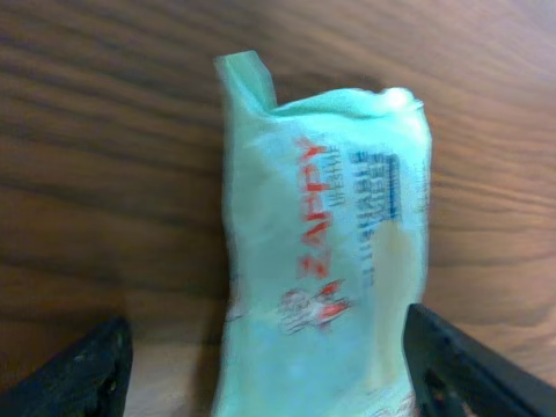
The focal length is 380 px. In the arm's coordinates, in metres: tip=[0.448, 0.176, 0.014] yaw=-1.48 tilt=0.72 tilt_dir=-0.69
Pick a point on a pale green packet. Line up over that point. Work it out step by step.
Pale green packet: pixel (329, 152)
Going straight down, the gripper lands at: (254, 344)
Gap right in the picture ≈ 0.014 m
Gap up in the picture ≈ 0.049 m
Picture right, in the arm's axes = (cos(yaw), sin(yaw)) = (cos(-1.48), sin(-1.48)) = (0.091, -0.996)
Picture up, in the arm's axes = (-sin(yaw), cos(yaw)) = (0.996, 0.091)
Move = gap right × picture right + gap up × picture up = 0.014 × (0.091, -0.996) + 0.049 × (0.996, 0.091) = (0.050, -0.009) m
New position = tip + move = (0.448, 0.176) + (0.050, -0.009) = (0.498, 0.167) m
Length of the move = √(0.050² + (-0.009)²) = 0.051 m
Lined up before moving (within 0.02 m)? 0.051 ≥ 0.02, so no
